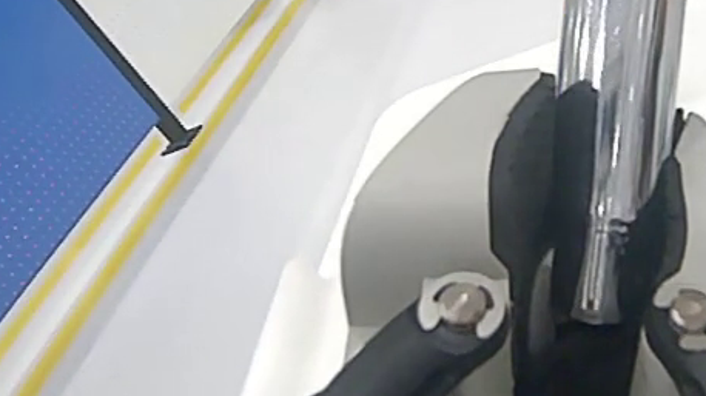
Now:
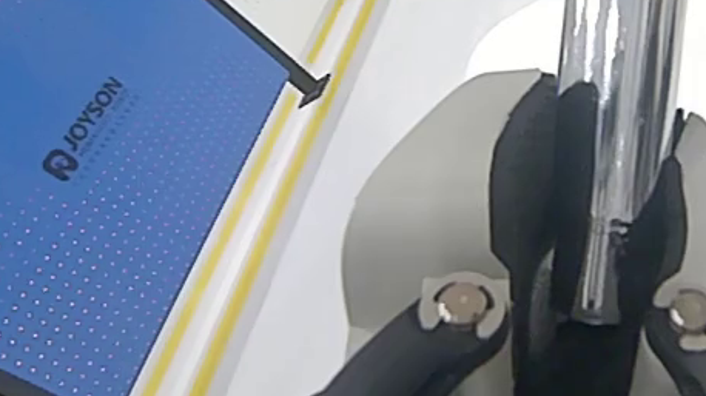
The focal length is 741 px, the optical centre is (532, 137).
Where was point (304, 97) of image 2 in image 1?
[169, 145]
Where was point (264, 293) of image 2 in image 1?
[89, 345]
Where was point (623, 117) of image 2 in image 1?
moved
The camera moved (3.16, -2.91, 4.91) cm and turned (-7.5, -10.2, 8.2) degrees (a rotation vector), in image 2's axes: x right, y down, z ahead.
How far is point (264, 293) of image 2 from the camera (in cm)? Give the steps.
Same point in image 1: (89, 345)
Lens distortion: too large to triangulate
Depth by eye ≈ 222.3 cm
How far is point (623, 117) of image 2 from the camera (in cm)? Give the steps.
Same point in image 1: it moved, so can't triangulate
Depth by eye ≈ 10.5 cm
